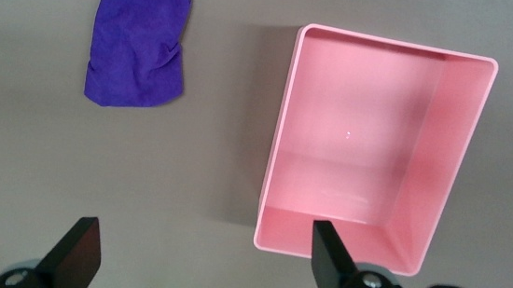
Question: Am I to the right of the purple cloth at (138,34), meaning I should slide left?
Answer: Yes.

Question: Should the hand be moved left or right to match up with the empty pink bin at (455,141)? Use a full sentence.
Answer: The empty pink bin is positioned to the gripper's right.

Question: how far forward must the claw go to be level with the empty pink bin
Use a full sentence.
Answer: The axial distance from the jaws to the empty pink bin is 30.9 cm.

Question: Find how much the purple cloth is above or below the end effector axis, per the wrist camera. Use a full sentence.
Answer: The up/down move of the end effector in its own frame that lines it up with the purple cloth is 10.7 cm up.

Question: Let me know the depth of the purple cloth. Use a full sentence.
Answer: From where the picture was taken, the purple cloth is about 52.7 cm away.

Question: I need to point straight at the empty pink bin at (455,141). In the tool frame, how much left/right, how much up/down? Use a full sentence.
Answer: The in-plane displacement from the gripper axis to the empty pink bin at (455,141) amounts to 31.0 cm right and 3.7 cm down.

